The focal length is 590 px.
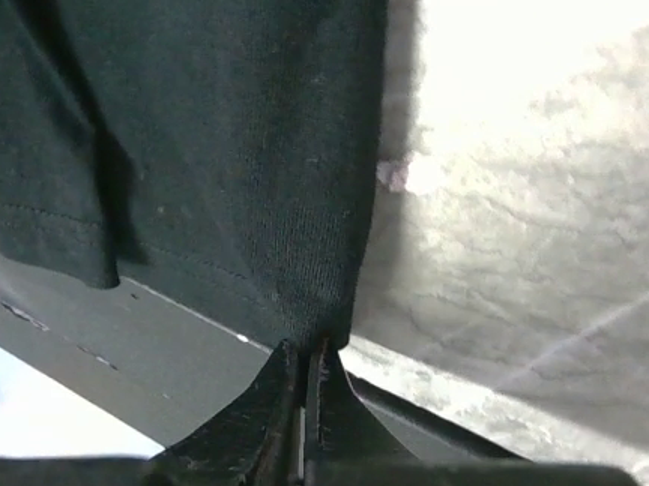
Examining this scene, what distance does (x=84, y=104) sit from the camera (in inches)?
5.81

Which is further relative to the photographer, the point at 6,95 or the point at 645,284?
the point at 6,95

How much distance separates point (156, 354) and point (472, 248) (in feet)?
0.484

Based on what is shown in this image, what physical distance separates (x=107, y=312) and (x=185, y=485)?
0.199 meters

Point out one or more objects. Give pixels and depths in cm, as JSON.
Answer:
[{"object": "black shirt", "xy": [212, 102], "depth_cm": 12.4}]

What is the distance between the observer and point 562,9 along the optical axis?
0.086 m

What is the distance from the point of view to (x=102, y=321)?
0.764 feet

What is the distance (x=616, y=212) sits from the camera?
9.9 centimetres

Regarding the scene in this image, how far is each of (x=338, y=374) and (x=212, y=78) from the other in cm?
6.4

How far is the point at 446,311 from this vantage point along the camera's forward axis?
0.439 feet

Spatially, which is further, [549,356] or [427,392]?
[427,392]

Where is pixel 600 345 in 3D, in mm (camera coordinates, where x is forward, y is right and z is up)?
(117, 55, -21)

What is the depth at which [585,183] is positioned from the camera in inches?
3.91

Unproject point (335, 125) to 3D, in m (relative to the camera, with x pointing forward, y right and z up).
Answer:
(0.111, 0.002, 0.022)

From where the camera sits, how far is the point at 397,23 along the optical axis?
0.100 m

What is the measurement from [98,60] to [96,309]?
4.68 inches

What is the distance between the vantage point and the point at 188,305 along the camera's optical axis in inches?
7.41

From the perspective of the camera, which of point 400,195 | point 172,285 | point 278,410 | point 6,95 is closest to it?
point 278,410
